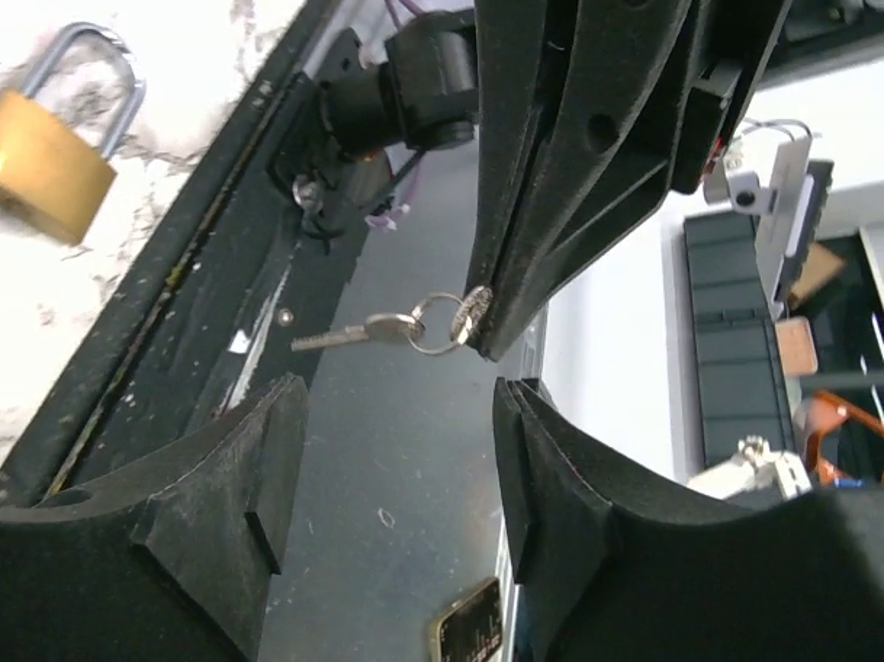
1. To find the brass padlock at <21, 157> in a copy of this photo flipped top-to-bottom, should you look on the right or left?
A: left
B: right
A
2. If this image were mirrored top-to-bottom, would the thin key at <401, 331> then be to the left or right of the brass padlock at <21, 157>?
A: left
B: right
B
